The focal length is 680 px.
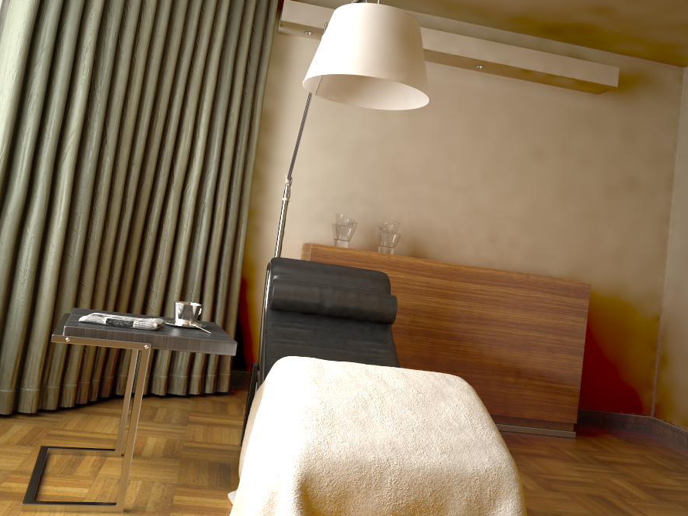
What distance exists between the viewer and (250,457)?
2025mm

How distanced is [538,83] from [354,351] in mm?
2497

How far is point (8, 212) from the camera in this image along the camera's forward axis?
9.10 ft

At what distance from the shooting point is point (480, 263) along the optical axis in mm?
4378

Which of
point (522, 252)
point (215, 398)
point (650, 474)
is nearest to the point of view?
point (650, 474)

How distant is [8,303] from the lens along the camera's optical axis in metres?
2.86

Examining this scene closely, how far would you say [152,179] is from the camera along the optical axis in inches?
133

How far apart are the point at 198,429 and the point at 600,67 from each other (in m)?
3.22

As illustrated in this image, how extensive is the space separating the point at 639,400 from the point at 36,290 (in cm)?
373

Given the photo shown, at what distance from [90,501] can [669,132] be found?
4.19 meters

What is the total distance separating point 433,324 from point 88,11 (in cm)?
238

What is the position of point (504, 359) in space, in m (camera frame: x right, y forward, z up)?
(0.91, 3.95, -0.57)

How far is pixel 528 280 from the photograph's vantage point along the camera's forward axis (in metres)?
3.97

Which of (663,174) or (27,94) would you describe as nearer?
(27,94)

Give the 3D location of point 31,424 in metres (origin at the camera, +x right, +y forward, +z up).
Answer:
(-1.26, 2.82, -0.66)

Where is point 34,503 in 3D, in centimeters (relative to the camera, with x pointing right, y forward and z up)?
(-88, 202, -69)

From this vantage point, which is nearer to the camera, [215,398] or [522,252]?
[215,398]

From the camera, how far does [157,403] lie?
346cm

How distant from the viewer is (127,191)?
3.25 meters

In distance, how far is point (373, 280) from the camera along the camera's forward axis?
3.21 meters

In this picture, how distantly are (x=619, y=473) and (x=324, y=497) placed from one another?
2.28m

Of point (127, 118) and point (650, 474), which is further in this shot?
point (650, 474)

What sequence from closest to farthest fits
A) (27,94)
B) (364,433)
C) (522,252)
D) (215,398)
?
(364,433), (27,94), (215,398), (522,252)
